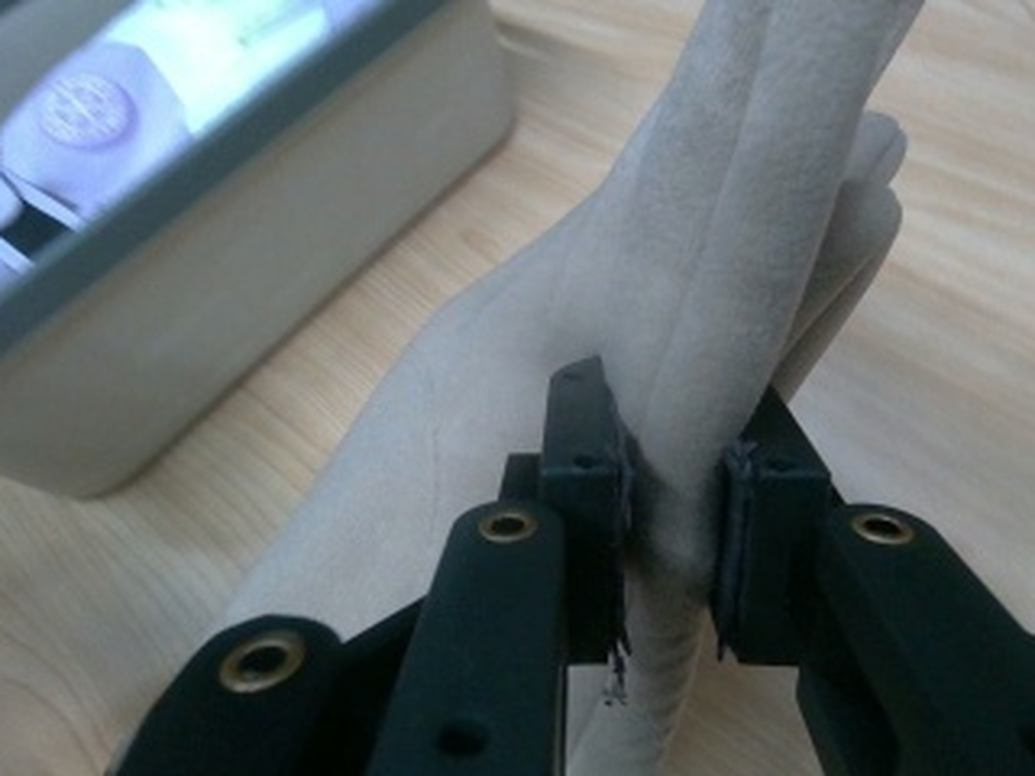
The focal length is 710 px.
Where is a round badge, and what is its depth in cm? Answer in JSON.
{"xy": [88, 105], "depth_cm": 25.5}
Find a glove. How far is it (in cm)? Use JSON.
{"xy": [697, 279], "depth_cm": 8.3}
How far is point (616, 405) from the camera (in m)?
0.094
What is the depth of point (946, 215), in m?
0.254
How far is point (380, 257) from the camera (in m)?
0.295
